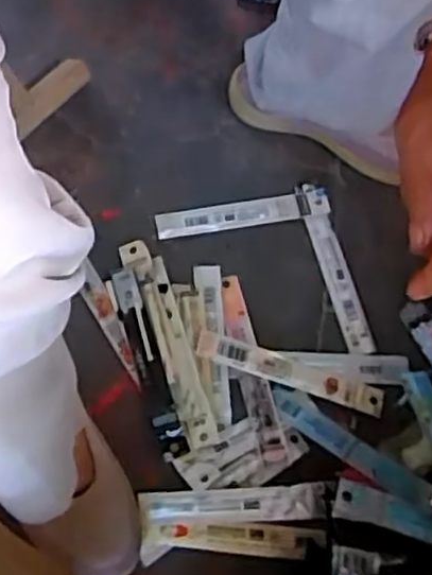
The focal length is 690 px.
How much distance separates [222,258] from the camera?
0.695 m

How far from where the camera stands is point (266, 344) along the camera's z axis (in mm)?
688

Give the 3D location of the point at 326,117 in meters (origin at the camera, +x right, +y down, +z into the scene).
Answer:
(0.104, -0.166, 0.671)

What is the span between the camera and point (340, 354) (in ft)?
2.287

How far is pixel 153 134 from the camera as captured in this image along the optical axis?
2.354 feet

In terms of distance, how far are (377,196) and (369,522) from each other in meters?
0.320

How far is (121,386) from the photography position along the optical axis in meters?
0.646

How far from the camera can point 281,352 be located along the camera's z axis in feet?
2.247

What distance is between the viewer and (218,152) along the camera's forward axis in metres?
0.723

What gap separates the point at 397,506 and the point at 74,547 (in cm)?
24.9

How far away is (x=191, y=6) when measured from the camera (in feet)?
2.507

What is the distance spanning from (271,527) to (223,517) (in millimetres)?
42

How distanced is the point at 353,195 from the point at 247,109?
0.145 m

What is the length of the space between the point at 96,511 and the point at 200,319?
195mm

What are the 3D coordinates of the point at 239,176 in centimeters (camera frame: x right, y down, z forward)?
(2.3, -11.7, 72.0)

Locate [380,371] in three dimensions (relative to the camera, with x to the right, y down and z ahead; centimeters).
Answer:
(14.9, 7.4, 69.2)

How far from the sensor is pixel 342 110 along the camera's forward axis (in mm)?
652
